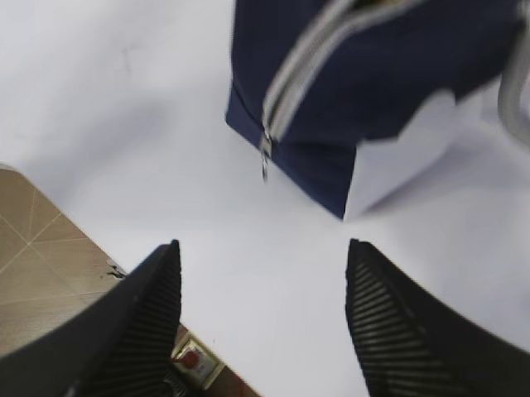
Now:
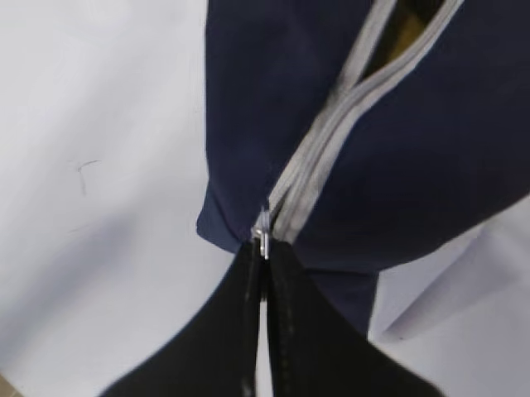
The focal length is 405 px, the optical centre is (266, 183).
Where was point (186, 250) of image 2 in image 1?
[213, 137]
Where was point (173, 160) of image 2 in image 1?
[209, 58]
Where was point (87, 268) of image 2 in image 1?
[128, 138]
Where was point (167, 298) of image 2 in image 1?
[194, 172]
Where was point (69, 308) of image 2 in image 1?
[112, 167]
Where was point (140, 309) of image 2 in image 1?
[171, 178]
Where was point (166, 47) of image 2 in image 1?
out of view
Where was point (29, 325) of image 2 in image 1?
[78, 176]
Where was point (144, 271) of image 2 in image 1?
[176, 148]
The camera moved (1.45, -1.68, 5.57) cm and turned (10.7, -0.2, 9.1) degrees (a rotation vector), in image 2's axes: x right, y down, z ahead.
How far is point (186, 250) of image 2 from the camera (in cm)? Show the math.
Same point in image 1: (213, 137)
Lens distortion: small
With the camera's turn undone = (213, 137) rotated by (-10.7, 0.2, -9.1) degrees = (214, 221)
Parallax in y = 221 - 250 = -29 px
Pixels from centre = 221 - 183 = 38 px
Depth = (focal length · move down - pixels from centre · move ahead) / parallax = (405 · (-1.68) - 38 · 5.57) / (-29) = (-680.4 - 211.66) / (-29) = -892.06 / (-29) = 30.8 cm
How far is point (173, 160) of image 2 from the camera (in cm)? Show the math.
Same point in image 1: (209, 58)
Lens distortion: small
With the camera's turn undone = (209, 58) rotated by (-10.7, 0.2, -9.1) degrees = (200, 147)
Parallax in x = 200 - 173 = 27 px
Pixels from centre = 200 - 266 = -66 px
Depth = (focal length · move right - pixels from centre · move ahead) / parallax = (405 · 1.45 - (-66) · 5.57) / 27 = (587.25 - (-367.62)) / 27 = 954.87 / 27 = 35.4 cm
